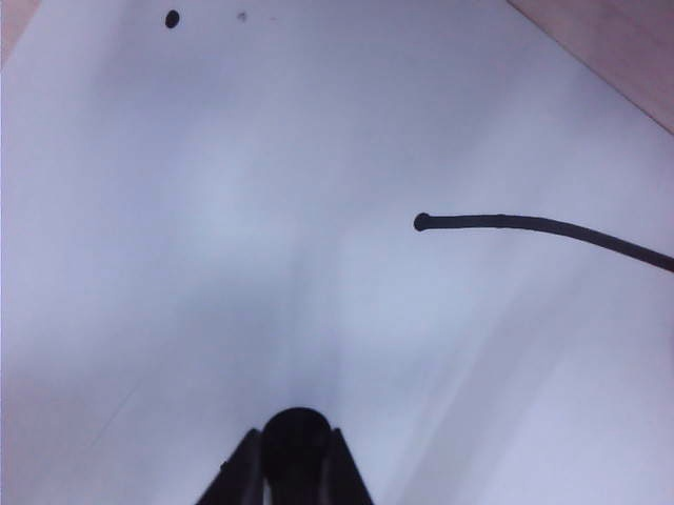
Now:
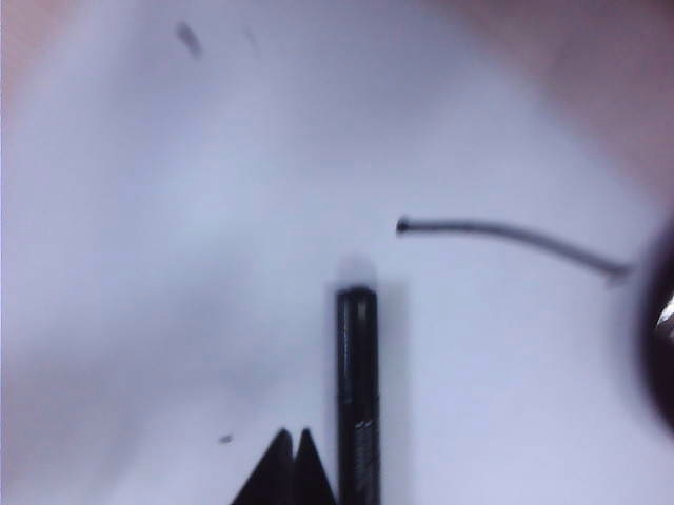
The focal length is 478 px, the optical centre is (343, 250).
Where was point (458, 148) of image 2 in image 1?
[485, 127]
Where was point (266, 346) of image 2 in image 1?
[266, 362]
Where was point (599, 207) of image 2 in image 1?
[660, 194]
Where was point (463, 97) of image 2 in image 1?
[491, 64]
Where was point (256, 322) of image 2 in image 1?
[253, 335]
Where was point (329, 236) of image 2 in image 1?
[333, 235]
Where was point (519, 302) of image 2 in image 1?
[562, 309]
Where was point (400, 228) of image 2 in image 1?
[417, 226]
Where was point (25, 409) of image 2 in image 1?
[8, 432]
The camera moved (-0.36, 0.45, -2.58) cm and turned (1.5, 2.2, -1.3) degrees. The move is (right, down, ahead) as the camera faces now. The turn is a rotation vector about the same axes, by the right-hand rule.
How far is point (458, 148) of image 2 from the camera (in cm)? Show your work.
Same point in image 1: (485, 127)
Lens distortion: small
Corrected for the turn = (485, 127) rotated by (-1.5, -2.2, 1.3) degrees = (467, 144)
Disparity in x = 467 - 458 = 9 px, too small to triangulate
Estimated depth ~ 16.7 cm
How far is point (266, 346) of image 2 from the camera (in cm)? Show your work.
Same point in image 1: (266, 362)
Lens distortion: small
Corrected for the turn = (266, 362) rotated by (-1.5, -2.2, 1.3) degrees = (244, 374)
Disparity in y = 374 - 346 = 28 px
Pixels from centre = 374 - 250 = 124 px
Depth = (focal length * move down - pixels from centre * move ahead) / disparity = (478 * 0.45 - 124 * (-2.58)) / 28 = (215.1 - (-319.92)) / 28 = 535.02 / 28 = 19.1 cm
